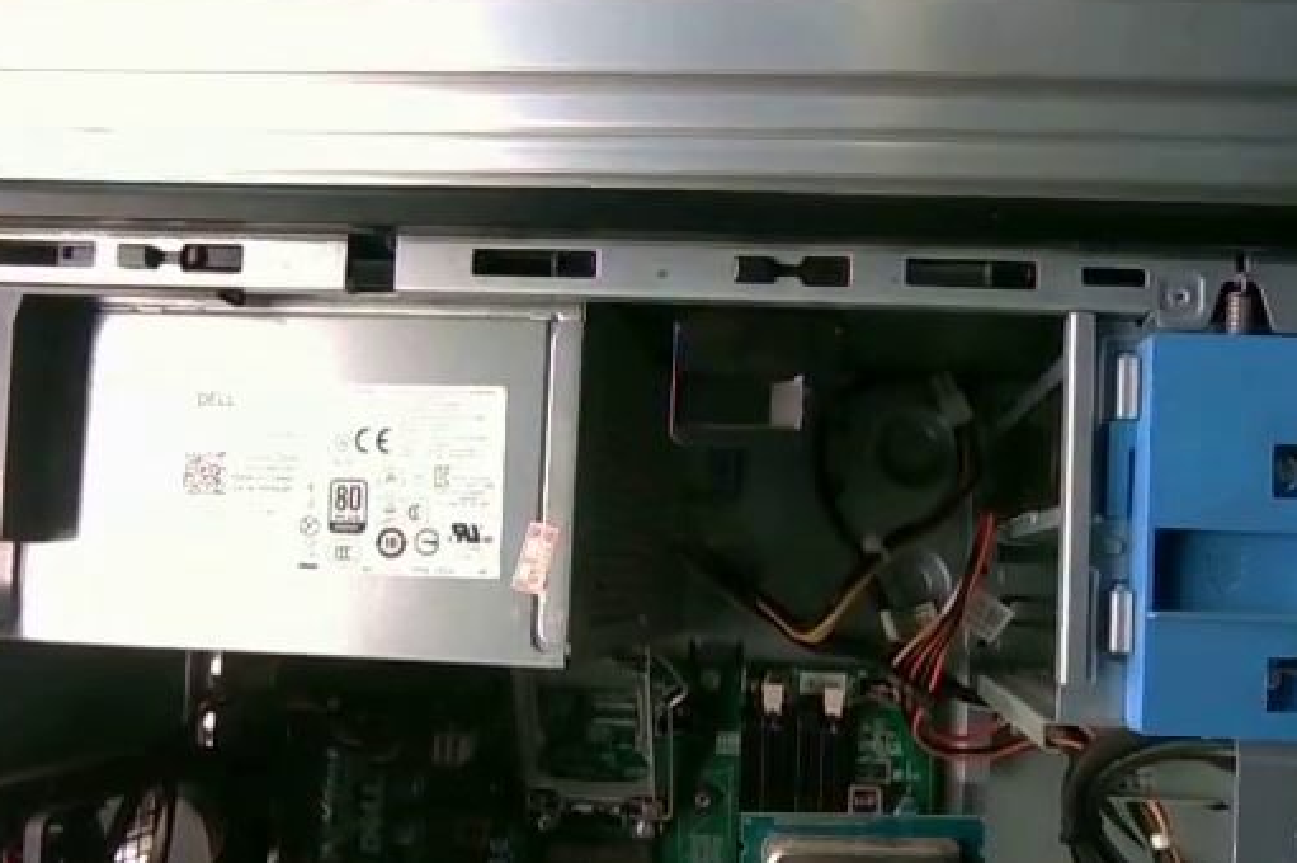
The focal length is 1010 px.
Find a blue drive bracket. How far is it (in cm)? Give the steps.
Position in the image: (1227, 468)
Edge pixels: (1241, 336), (1241, 739)
Size in the image = 739 - 336 = 403 px
Physical size: about 8.1 cm
Distance from the camera = focal length * physical size / size in the image = 1010 * 8.1 / 403 = 20.3 cm
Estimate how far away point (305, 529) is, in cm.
22.4
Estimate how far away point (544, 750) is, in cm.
35.8
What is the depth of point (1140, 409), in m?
0.21
